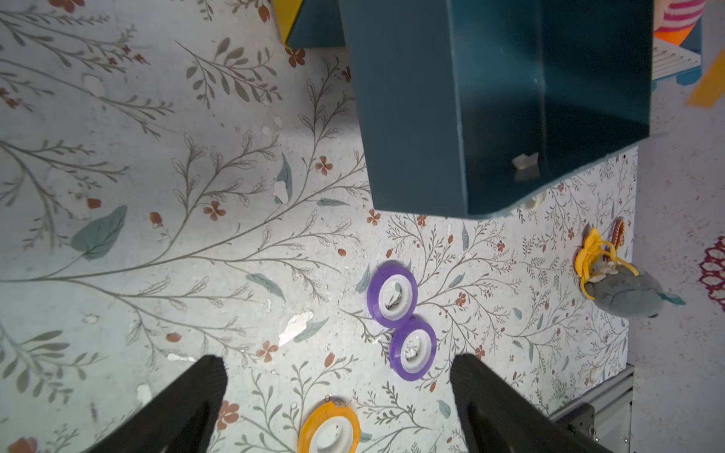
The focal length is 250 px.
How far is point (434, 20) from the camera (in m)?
0.08
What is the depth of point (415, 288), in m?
0.24
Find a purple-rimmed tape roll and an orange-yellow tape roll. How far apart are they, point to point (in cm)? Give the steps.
Purple-rimmed tape roll: pixel (411, 365), depth ≈ 24.8 cm
Orange-yellow tape roll: pixel (328, 416), depth ≈ 21.2 cm
Gap across the image ≈ 8.2 cm
Depth gap = 24.8 − 21.2 = 3.6 cm
Straight-line distance = √(gap across the image² + depth gap²) = √(8.2² + 3.6²) = 9.0 cm
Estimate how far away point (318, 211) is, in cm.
20.4
